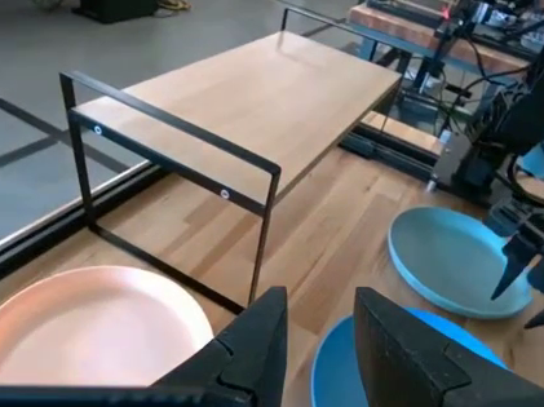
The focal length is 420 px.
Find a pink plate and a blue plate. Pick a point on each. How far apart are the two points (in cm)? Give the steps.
Pink plate: pixel (102, 326), depth ≈ 37.3 cm
Blue plate: pixel (445, 247), depth ≈ 56.0 cm
Gap across the image ≈ 38.2 cm
Depth gap = 56.0 − 37.3 = 18.7 cm
Total distance = √(gap across the image² + depth gap²) = √(38.2² + 18.7²) = 42.5 cm
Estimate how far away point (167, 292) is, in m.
0.40
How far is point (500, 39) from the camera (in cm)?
151.2
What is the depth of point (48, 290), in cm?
37.3
